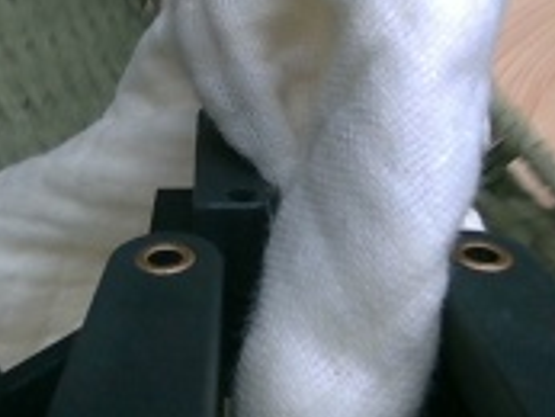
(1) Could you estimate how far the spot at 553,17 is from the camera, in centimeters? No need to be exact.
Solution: 37 centimeters
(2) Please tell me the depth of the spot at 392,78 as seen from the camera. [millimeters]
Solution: 73 millimeters
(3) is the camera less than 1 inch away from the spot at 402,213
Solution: no
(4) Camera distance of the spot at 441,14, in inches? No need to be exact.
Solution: 3 inches
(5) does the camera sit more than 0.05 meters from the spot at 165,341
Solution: yes
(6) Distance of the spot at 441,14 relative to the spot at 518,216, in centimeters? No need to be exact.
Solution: 10 centimeters
